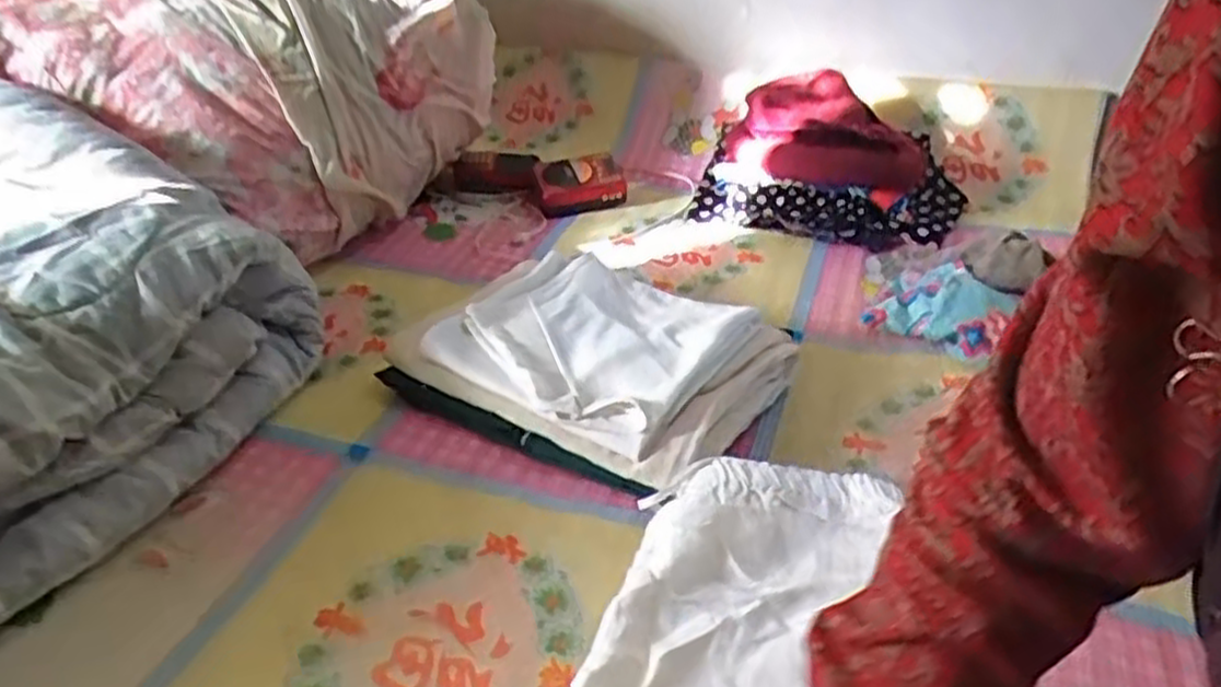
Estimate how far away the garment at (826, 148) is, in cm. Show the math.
Endpoints: (711, 156), (967, 201)
Physical size ≈ 33.8 cm
Size in the image = √((967 − 711)² + (201 − 156)²) = 260 px
Focal length ≈ 860 px
Distance = focal length × physical size ÷ size in the image = 860 × 33.8 ÷ 260 = 111.8 cm
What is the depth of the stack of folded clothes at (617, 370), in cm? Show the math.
Endpoints: (389, 345), (796, 360)
Physical size ≈ 38.8 cm
Size in the image = √((796 − 389)² + (360 − 345)²) = 407 px
Distance = focal length × physical size ÷ size in the image = 860 × 38.8 ÷ 407 = 82.0 cm
